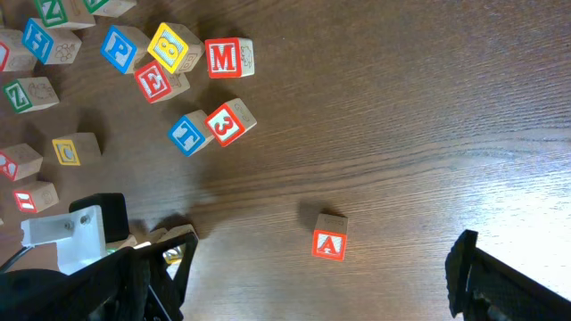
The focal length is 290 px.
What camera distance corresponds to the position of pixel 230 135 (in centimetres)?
25.9

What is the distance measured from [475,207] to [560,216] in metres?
0.063

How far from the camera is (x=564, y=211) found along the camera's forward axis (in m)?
0.239

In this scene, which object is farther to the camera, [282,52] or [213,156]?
[213,156]

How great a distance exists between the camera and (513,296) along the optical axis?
6.6 cm

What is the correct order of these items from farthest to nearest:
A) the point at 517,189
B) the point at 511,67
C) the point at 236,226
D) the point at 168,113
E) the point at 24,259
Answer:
the point at 24,259, the point at 236,226, the point at 168,113, the point at 517,189, the point at 511,67

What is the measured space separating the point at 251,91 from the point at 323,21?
3.44 inches

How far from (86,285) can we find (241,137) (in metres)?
0.230

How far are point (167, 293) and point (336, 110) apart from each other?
0.714ft

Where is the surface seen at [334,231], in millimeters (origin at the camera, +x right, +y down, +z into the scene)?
(48, 67, 271)

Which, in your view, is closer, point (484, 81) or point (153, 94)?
point (484, 81)

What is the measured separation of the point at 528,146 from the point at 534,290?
221mm

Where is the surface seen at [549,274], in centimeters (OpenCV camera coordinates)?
(24.1, 10.4, 26.1)

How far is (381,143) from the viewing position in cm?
25.8

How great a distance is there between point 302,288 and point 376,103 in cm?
22.7

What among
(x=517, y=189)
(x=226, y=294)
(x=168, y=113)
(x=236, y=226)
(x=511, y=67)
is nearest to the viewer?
(x=511, y=67)

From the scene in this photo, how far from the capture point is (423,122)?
0.798ft

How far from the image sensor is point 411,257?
28.9 centimetres

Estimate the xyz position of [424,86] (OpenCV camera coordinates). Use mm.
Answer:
(115, -60, 234)

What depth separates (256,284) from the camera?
356 mm

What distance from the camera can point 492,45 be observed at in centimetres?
21.3

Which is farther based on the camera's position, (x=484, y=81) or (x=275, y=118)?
(x=275, y=118)

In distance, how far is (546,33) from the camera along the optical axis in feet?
0.666
